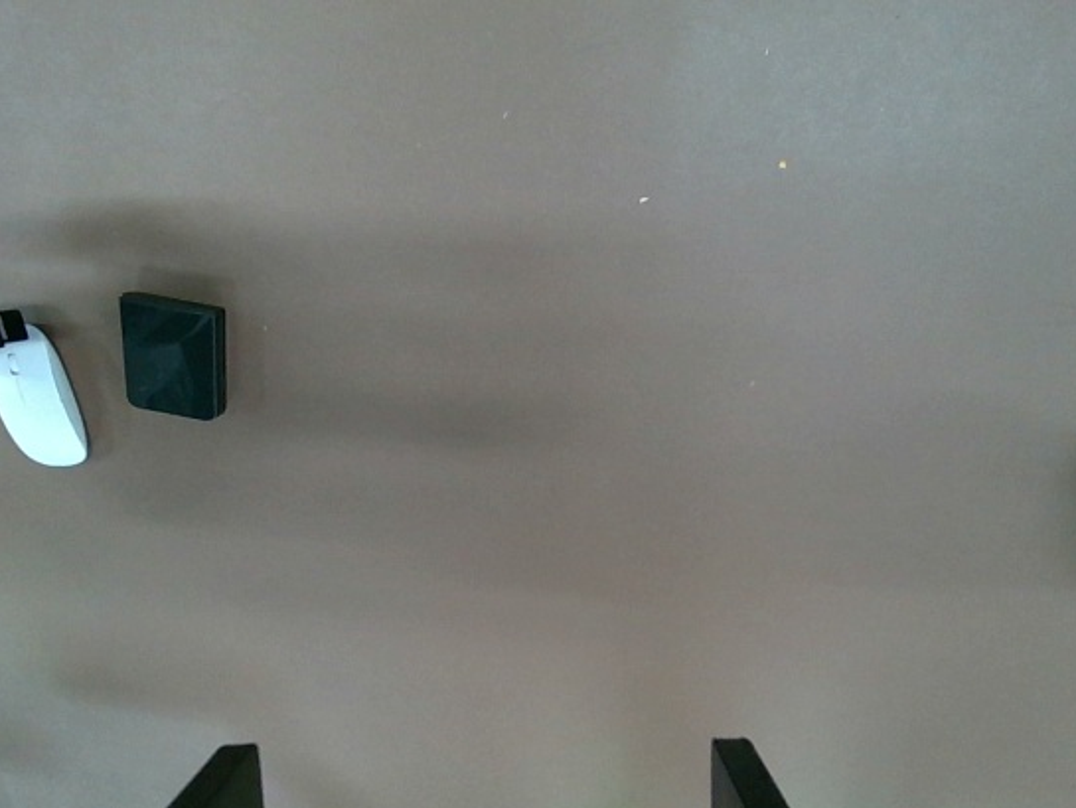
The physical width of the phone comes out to 3.0 in.
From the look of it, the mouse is 22.3 in from the camera.
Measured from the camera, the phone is 21.3 in away.
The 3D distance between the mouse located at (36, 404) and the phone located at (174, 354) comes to 4.9 in.
